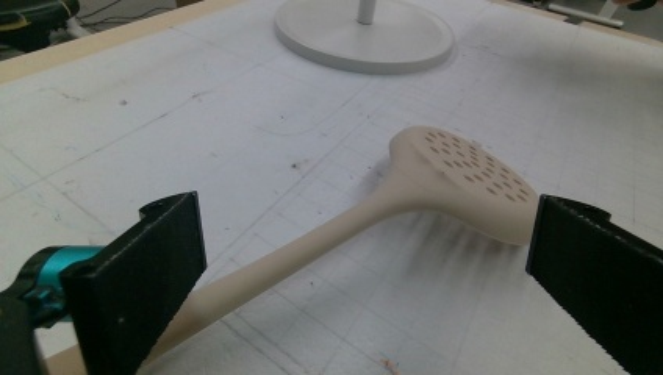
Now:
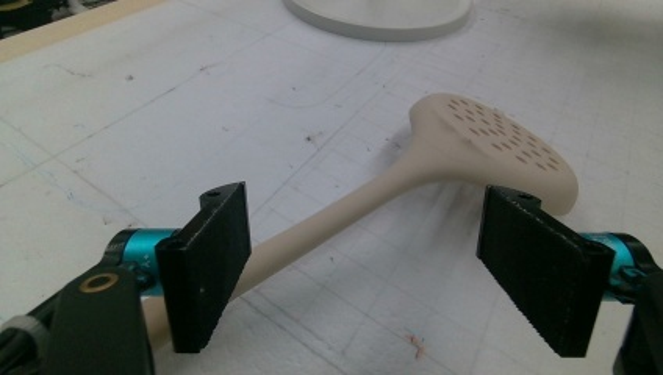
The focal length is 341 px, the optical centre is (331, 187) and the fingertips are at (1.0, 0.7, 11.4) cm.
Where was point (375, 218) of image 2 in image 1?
[356, 244]
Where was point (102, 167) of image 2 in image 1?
[91, 190]
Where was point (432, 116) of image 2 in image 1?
[409, 148]
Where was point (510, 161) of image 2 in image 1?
[480, 193]
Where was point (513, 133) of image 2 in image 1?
[487, 165]
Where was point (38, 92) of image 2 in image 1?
[32, 115]
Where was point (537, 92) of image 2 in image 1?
[513, 126]
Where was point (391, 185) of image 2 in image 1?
[370, 213]
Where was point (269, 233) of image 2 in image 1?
[252, 257]
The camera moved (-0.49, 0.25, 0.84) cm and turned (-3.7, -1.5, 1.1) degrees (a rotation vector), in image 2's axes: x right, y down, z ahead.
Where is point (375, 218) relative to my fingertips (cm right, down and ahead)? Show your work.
Same point in image 1: (356, 244)
Lens distortion: small
Without the rotation = (356, 244) rotated by (3.7, 1.5, -1.1) degrees = (366, 221)
Disparity in x = 366 - 375 = -9 px, too small to triangulate
Depth by eye ≈ 18.6 cm
Right of the camera = (x - centre x) · depth / focal length = (375 - 331) · 18.6 / 341 = 2.4 cm
Down from the camera = (y - centre y) · depth / focal length = (218 - 187) · 18.6 / 341 = 1.7 cm
From the fingertips = (right, down, depth) - fingertips = (2.4, 1.7, 18.6) - (1.0, 0.7, 11.4) = (1.4, 1.0, 7.2) cm
Between the fingers? no
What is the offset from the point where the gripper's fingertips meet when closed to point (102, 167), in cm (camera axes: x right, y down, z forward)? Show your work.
Same point in image 1: (91, 190)
Lens distortion: small
Without the rotation = (91, 190) rotated by (3.7, 1.5, -1.1) degrees = (104, 173)
Disparity in y = 173 - 167 = 6 px, too small to triangulate
Depth by eye ≈ 19.9 cm
Right of the camera = (x - centre x) · depth / focal length = (102 - 331) · 19.9 / 341 = -13.4 cm
Down from the camera = (y - centre y) · depth / focal length = (167 - 187) · 19.9 / 341 = -1.2 cm
From the fingertips = (right, down, depth) - fingertips = (-13.4, -1.2, 19.9) - (1.0, 0.7, 11.4) = (-14.4, -1.9, 8.5) cm
Between the fingers? no
